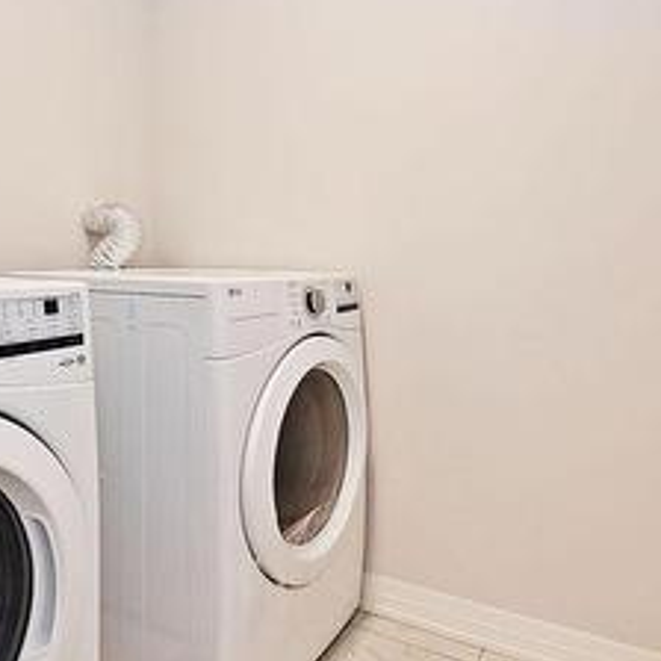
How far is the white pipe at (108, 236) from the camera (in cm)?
166.7
